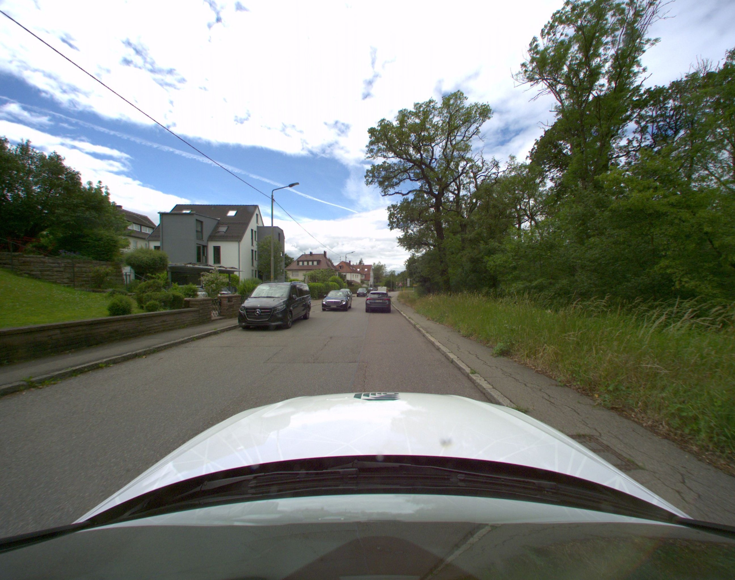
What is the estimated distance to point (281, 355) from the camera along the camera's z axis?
6.44 m

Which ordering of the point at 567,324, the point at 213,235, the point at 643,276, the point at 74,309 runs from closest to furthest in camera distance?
the point at 567,324 → the point at 643,276 → the point at 74,309 → the point at 213,235

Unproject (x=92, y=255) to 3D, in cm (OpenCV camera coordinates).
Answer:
(-1284, -151, 1260)

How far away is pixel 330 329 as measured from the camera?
416 inches

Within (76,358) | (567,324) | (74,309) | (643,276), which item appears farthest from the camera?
(74,309)

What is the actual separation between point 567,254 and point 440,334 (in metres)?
7.39

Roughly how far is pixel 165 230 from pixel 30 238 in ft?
81.0

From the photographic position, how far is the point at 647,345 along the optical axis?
11.9 feet

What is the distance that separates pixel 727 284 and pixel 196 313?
1644 centimetres

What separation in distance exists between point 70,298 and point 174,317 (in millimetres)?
3108

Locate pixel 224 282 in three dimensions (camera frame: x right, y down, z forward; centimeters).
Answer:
(-960, -38, 1782)

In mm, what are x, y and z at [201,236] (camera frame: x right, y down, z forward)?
(-21313, -6328, 34239)

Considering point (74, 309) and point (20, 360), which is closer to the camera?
point (20, 360)

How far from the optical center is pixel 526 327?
576cm

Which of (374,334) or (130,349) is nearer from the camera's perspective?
(130,349)

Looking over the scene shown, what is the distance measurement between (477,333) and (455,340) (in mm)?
887

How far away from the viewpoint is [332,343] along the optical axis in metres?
7.93

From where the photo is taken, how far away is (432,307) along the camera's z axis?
14260mm

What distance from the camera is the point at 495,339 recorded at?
23.4 ft

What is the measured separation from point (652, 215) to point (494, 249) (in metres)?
8.55

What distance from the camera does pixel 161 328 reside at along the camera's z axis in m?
9.03

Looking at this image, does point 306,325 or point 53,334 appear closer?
point 53,334

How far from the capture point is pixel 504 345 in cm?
622
